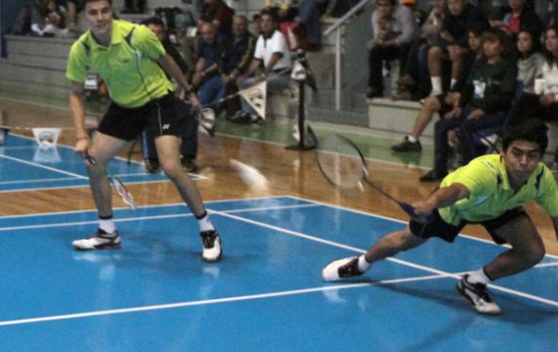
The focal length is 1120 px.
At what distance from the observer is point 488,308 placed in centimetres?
664

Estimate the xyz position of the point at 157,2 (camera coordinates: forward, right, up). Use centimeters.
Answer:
(2327, -252, 360)

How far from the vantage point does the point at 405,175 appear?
1227 cm

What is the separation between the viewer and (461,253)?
8.45 metres

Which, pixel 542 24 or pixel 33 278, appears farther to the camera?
pixel 542 24

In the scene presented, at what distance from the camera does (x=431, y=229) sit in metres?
6.65

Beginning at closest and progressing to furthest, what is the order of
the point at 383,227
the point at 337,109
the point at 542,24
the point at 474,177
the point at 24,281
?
the point at 474,177 → the point at 24,281 → the point at 383,227 → the point at 542,24 → the point at 337,109

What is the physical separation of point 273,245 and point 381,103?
7.37 meters

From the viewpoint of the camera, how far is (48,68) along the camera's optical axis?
83.7 ft

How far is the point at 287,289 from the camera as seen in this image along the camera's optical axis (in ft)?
23.8

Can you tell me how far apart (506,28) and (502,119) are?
6.35 ft

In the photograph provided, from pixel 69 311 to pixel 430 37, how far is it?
8.77 metres

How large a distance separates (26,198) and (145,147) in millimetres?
2200

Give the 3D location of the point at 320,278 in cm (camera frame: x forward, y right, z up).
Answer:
(755, 28, -69)

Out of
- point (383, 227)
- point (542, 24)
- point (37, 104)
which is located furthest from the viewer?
point (37, 104)

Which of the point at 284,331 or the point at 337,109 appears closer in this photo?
the point at 284,331

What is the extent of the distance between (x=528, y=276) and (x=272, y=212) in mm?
3017

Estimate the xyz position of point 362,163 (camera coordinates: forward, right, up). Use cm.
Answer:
(661, 50, 7)

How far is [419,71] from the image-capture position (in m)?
14.6

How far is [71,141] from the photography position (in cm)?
1521

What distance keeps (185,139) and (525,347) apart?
7.24 m

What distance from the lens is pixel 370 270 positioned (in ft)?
25.7
